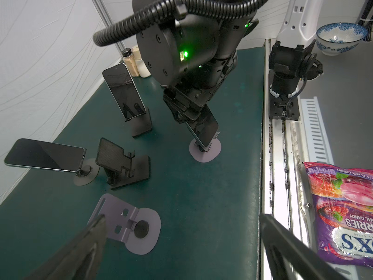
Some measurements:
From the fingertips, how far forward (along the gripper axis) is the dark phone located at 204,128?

25.6cm in the pointing direction.

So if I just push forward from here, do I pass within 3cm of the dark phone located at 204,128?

No.

